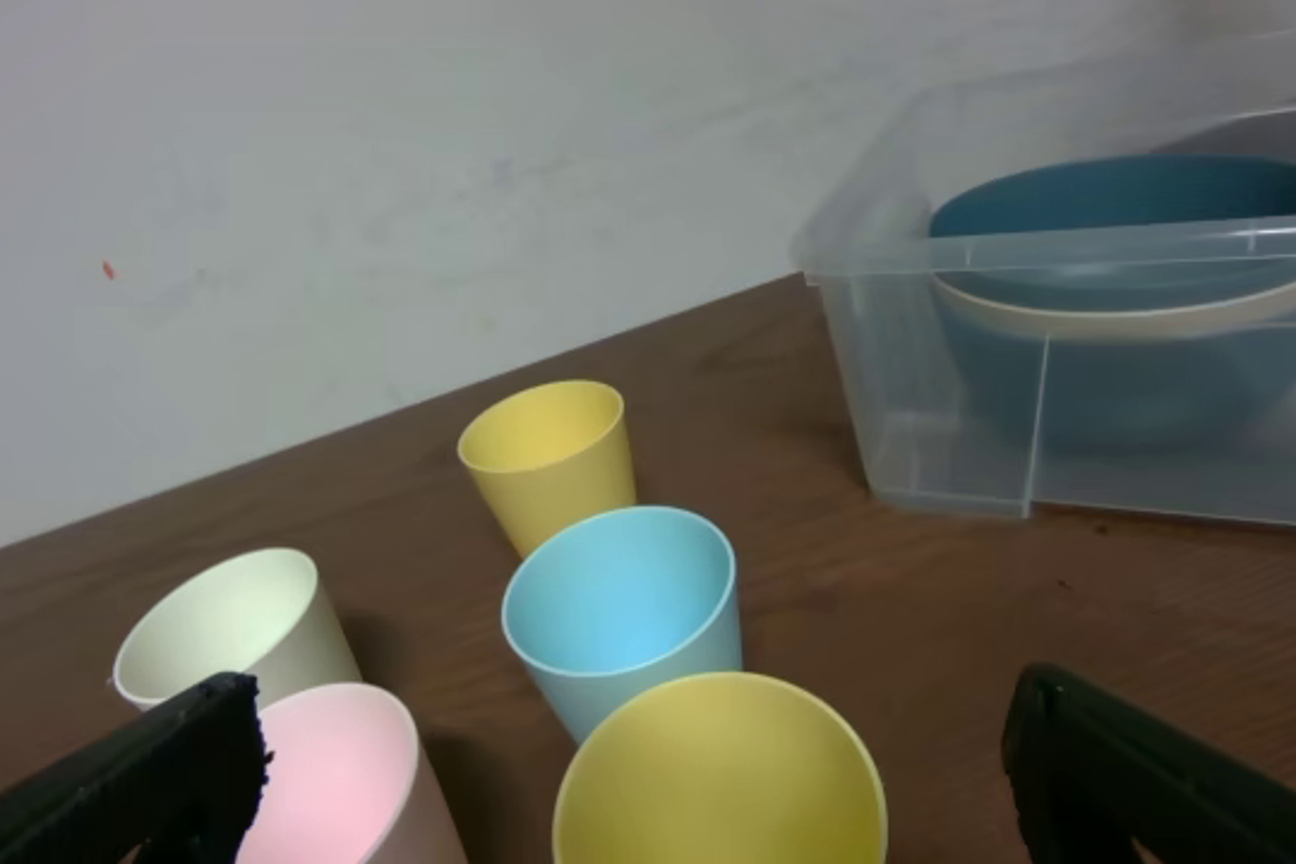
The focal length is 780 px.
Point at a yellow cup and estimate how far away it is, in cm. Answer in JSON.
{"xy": [721, 771], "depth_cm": 22.4}
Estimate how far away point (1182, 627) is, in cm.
28.7
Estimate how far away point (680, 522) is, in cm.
28.7
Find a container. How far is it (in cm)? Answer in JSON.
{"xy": [1122, 363], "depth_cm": 29.3}
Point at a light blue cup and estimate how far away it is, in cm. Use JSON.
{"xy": [620, 613], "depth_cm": 31.0}
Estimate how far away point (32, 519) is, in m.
0.634
